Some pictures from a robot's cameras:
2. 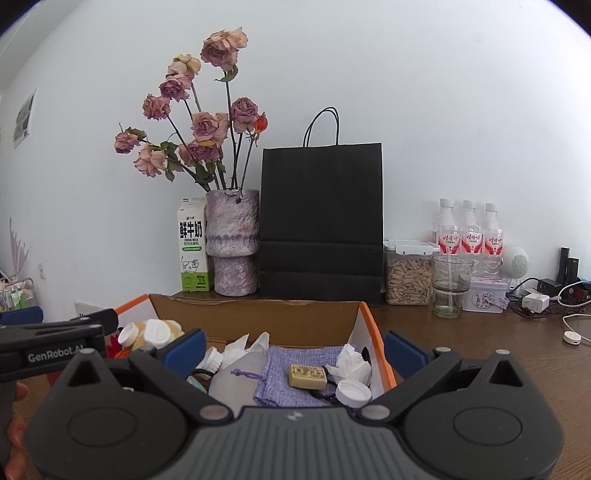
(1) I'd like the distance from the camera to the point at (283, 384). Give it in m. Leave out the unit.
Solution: 0.193
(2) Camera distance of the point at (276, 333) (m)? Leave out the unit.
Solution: 0.378
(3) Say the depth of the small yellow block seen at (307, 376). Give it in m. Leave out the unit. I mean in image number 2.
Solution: 0.223
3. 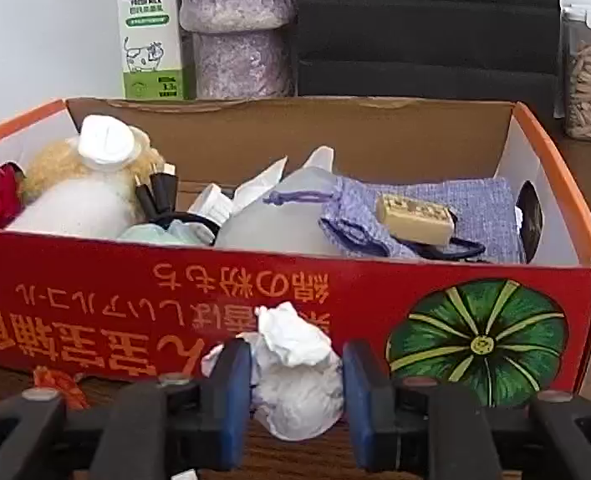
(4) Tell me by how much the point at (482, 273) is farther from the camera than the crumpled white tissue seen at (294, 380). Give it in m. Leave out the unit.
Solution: 0.047
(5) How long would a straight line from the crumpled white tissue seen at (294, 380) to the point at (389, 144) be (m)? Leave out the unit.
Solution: 0.291
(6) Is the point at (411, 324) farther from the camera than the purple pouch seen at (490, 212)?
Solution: nope
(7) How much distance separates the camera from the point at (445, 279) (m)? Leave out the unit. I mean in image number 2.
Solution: 0.469
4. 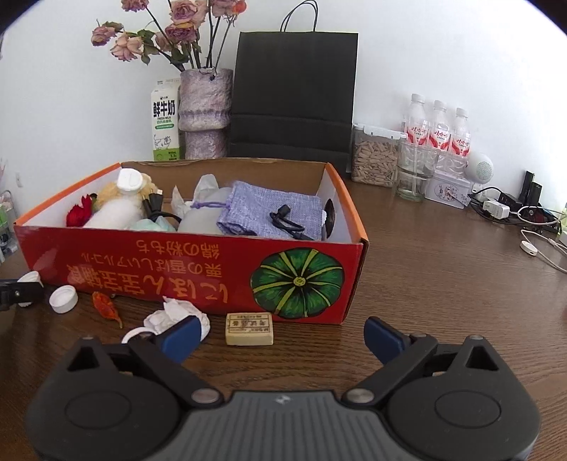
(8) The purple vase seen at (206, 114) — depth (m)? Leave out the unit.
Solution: 0.496
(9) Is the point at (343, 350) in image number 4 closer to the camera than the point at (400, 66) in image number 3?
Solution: yep
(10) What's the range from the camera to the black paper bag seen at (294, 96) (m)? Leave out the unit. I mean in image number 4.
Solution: 0.462
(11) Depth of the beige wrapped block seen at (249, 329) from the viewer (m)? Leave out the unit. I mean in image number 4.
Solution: 0.167
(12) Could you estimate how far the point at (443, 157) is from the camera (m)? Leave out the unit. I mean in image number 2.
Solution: 0.545
